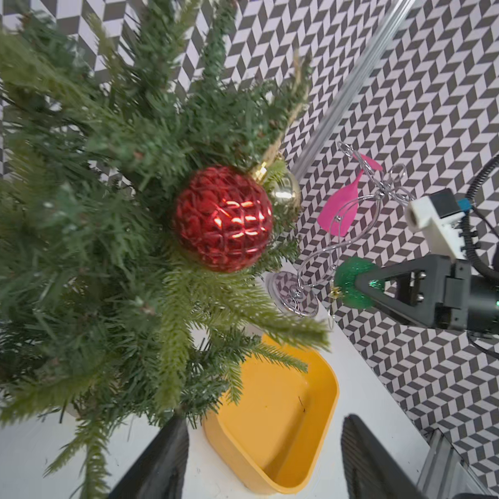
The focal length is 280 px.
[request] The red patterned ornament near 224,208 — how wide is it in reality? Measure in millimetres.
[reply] 50 millimetres.
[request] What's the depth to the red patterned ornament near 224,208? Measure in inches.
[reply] 5.3 inches.
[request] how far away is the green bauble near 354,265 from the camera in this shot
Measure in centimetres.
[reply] 30.4 centimetres.
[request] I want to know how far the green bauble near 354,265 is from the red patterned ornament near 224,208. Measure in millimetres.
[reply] 212 millimetres.
